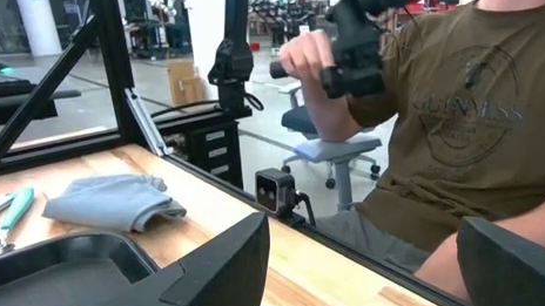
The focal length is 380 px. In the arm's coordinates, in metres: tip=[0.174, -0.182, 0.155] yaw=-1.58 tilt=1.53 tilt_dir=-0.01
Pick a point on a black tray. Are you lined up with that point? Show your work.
Black tray: at (61, 264)
Going straight down, the gripper lands: below the image
Offset right in the image ≈ -0.280 m
Offset up in the image ≈ 0.218 m
Image right, in the arm's axes = (cos(yaw), sin(yaw)) = (cos(-1.58), sin(-1.58)) = (-0.009, -1.000)
Image up, in the arm's axes = (-sin(yaw), cos(yaw)) = (1.000, -0.009)
Move = offset right × image right + offset up × image up = -0.280 × (-0.009, -1.000) + 0.218 × (1.000, -0.009) = (0.221, 0.278) m
New position = tip + move = (0.174, -0.182) + (0.221, 0.278) = (0.395, 0.096) m
Length of the move = √(0.221² + 0.278²) = 0.355 m
Lined up (within 0.02 m)? 0.355 ≥ 0.02, so no
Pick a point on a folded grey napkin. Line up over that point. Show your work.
Folded grey napkin: at (114, 201)
Going straight down, the gripper lands: below the image
Offset right in the image ≈ -0.266 m
Offset up in the image ≈ 0.305 m
Image right, in the arm's axes = (cos(yaw), sin(yaw)) = (cos(-1.58), sin(-1.58)) = (-0.009, -1.000)
Image up, in the arm's axes = (-sin(yaw), cos(yaw)) = (1.000, -0.009)
Move = offset right × image right + offset up × image up = -0.266 × (-0.009, -1.000) + 0.305 × (1.000, -0.009) = (0.307, 0.263) m
New position = tip + move = (0.174, -0.182) + (0.307, 0.263) = (0.481, 0.081) m
Length of the move = √(0.307² + 0.263²) = 0.404 m
Lined up before the move (within 0.02 m)? 0.404 ≥ 0.02, so no
